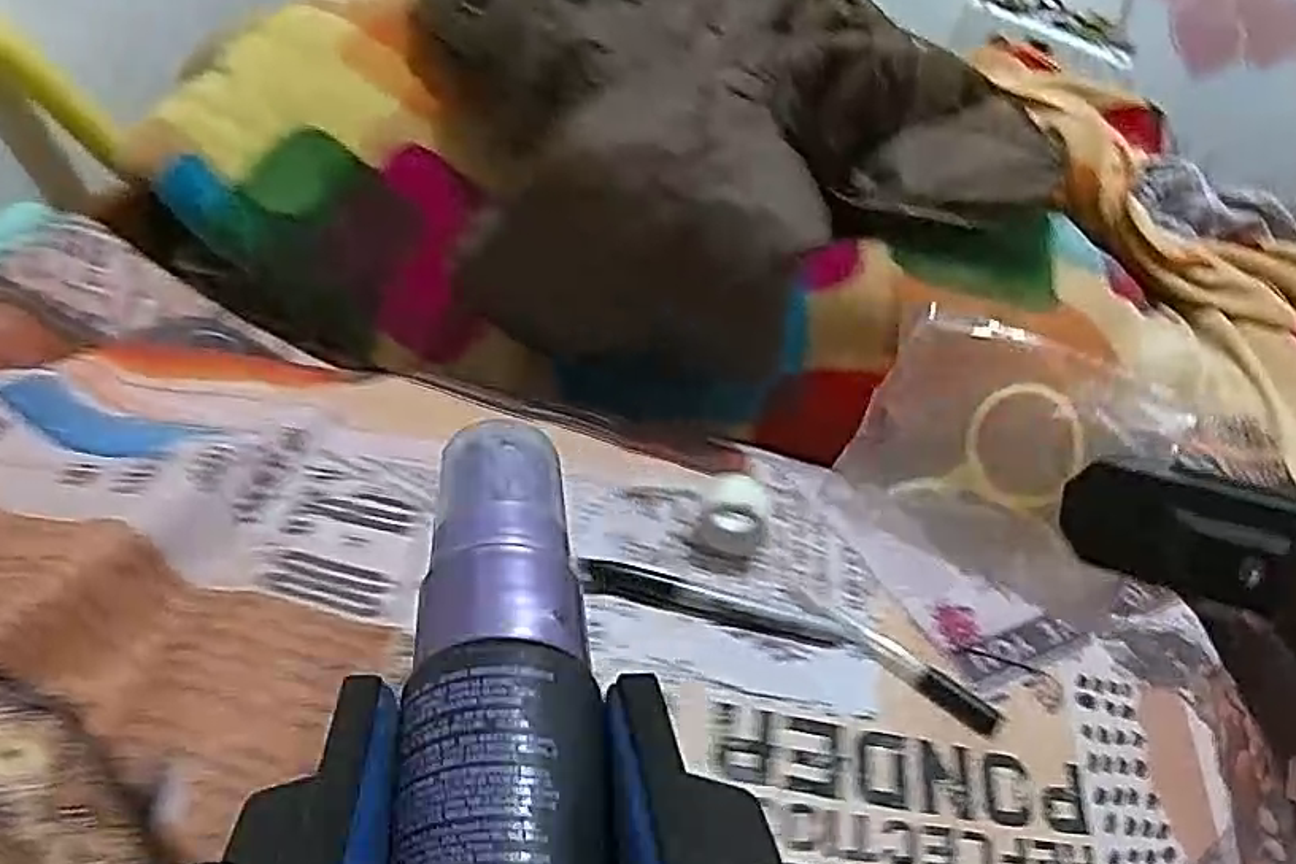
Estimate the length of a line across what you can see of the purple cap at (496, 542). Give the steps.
True size ≈ 1.9 cm
Endpoints: (431, 542), (569, 542)
Apparent size = 569 − 431 = 138 px
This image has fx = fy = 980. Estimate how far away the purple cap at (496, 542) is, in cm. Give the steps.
Depth = focal length × true size / apparent size = 980 × 1.9 / 138 = 13.5 cm
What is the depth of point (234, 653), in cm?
40.8
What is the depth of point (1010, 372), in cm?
15.5
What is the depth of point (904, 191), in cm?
61.8
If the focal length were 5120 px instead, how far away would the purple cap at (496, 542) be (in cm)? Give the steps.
Depth = focal length × true size / apparent size = 5120 × 1.9 / 138 = 70.5 cm
